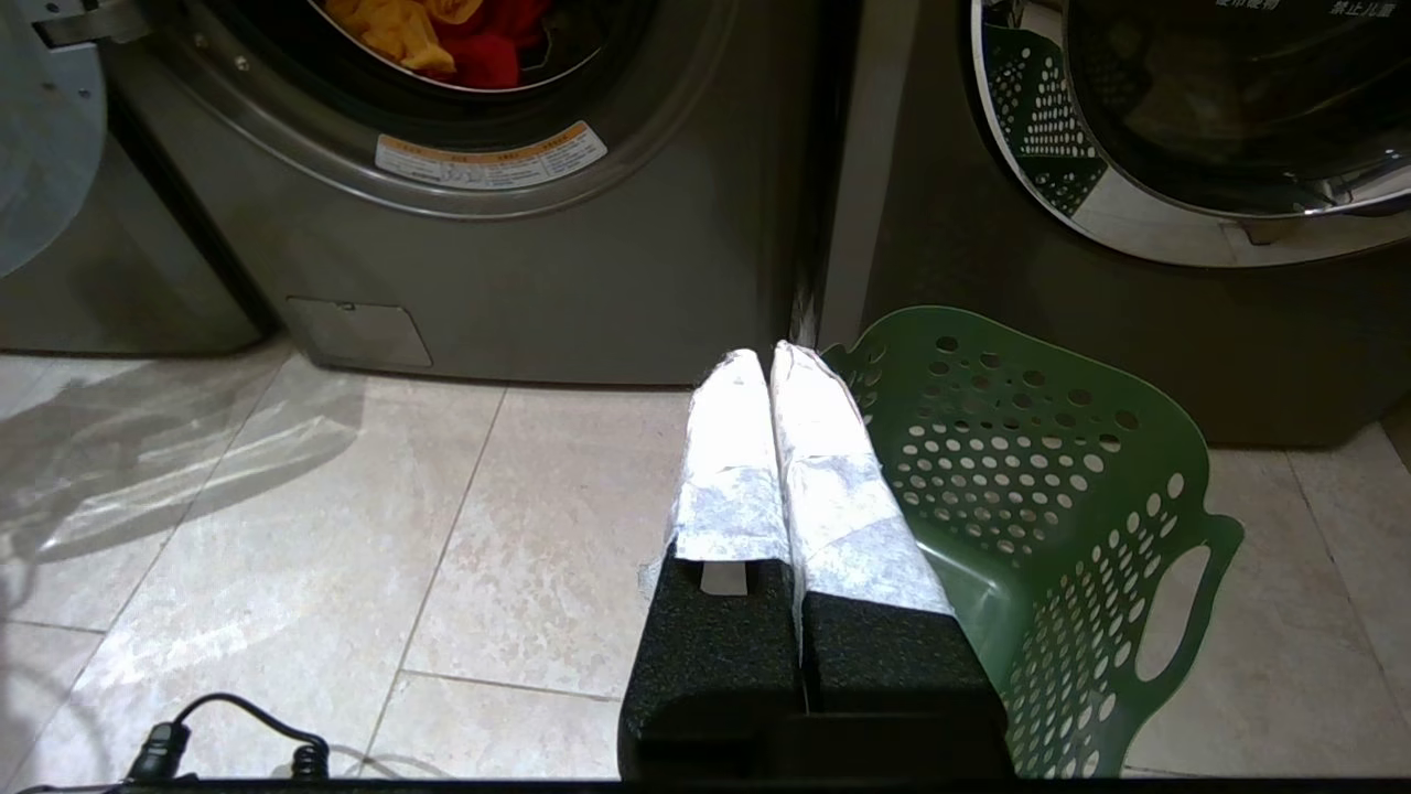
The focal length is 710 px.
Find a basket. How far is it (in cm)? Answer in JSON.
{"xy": [1046, 475], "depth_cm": 67.4}
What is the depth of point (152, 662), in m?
0.76
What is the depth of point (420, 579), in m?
0.81
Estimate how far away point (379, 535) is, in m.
0.84
